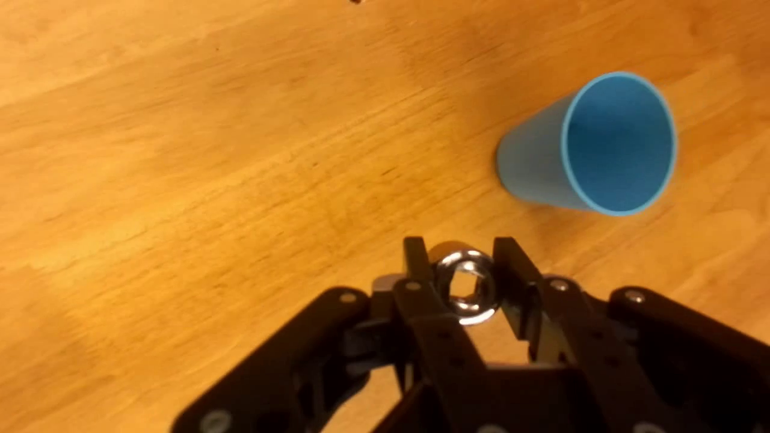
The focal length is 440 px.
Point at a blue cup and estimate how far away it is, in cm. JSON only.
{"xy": [586, 157], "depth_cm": 29.4}
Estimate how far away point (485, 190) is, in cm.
30.1
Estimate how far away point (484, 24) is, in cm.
29.8
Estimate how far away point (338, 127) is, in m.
0.271
